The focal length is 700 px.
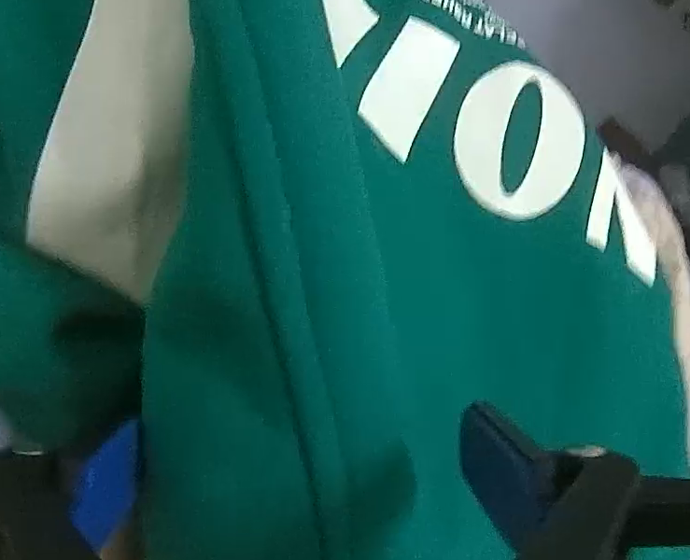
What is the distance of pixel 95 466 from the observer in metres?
0.10

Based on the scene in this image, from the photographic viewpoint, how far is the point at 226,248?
5.23 inches

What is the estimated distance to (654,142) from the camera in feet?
7.86

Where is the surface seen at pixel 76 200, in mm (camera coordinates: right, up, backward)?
(-63, 19, -155)

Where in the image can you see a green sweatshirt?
(312, 190)

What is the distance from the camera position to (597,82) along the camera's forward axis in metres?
2.28

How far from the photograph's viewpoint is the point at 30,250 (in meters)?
0.17

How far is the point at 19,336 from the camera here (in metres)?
0.16

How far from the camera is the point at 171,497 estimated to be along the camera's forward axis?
13.4 centimetres

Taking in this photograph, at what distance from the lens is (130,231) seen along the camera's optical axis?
0.515 feet
